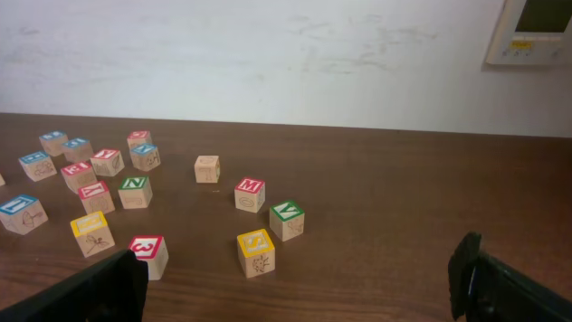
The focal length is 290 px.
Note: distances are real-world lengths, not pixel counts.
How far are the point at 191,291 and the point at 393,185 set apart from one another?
30.7 cm

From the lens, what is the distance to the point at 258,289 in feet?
0.913

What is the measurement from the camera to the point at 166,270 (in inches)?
11.58

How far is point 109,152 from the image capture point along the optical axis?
1.446 ft

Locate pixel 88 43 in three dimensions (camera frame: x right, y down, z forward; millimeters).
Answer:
(-386, -229, 563)

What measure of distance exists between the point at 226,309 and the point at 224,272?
40 mm

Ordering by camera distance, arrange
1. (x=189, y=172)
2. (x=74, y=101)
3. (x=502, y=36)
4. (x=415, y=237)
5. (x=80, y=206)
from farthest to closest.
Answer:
(x=74, y=101) > (x=502, y=36) > (x=189, y=172) > (x=80, y=206) > (x=415, y=237)

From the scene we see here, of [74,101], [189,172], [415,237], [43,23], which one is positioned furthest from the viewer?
[74,101]

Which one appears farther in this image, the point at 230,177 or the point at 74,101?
the point at 74,101

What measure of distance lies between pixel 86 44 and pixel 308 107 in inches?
17.84

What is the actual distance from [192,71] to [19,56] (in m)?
0.357

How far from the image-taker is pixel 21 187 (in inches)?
16.09

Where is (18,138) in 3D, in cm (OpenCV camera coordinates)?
(-50.2, -4.2, 53.9)

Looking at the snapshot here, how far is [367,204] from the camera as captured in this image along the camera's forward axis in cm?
39.4

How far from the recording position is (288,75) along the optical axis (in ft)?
1.880

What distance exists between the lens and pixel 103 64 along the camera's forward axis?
0.581m

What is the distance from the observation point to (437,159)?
506mm

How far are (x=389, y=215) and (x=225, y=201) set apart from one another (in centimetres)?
21.5

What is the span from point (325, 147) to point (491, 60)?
0.339 m

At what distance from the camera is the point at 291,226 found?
1.075 ft

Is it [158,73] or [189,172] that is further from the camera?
[158,73]

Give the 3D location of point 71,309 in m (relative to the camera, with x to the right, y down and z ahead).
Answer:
(-0.046, 0.032, 0.062)
